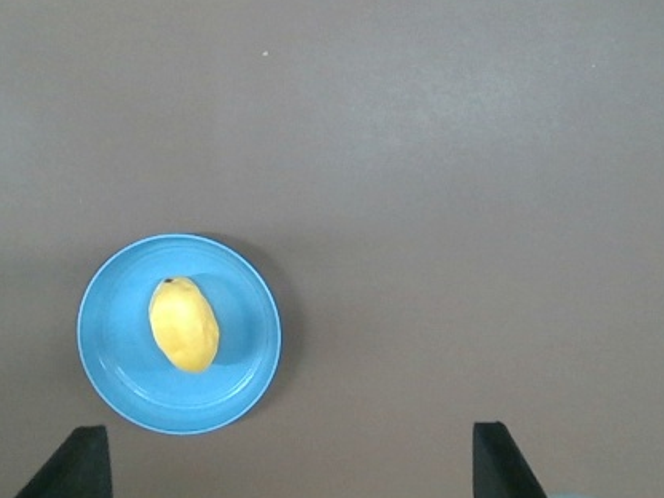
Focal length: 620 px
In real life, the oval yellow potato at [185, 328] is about 3 inches long.
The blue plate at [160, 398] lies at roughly 24 inches from the camera.
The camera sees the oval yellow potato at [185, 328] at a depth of 21 inches.
